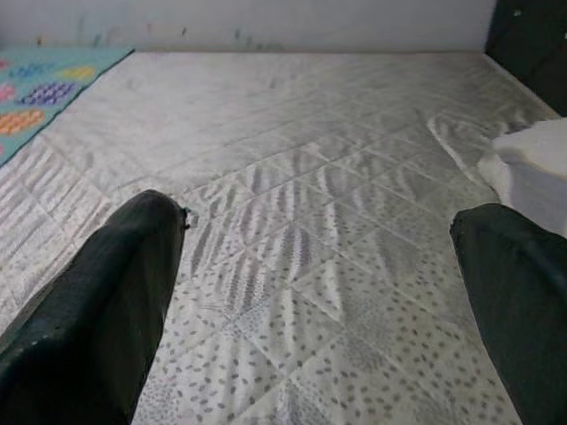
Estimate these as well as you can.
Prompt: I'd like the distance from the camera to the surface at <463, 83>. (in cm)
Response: About 112.4 cm.

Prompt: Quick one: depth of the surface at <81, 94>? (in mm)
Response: About 1095 mm.

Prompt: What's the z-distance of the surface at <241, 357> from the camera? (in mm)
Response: About 472 mm.

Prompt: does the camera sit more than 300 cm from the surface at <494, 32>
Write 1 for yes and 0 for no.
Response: 0

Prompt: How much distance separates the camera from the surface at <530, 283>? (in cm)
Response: About 7.3 cm.

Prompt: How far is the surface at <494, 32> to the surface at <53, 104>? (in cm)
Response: About 127.9 cm.

